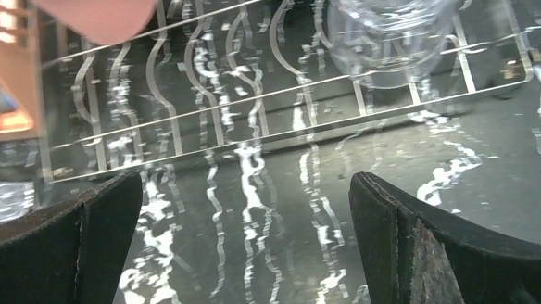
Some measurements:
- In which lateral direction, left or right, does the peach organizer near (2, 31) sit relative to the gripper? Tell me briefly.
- From what I can see, left.
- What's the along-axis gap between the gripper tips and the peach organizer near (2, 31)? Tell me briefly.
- 211 mm ahead.
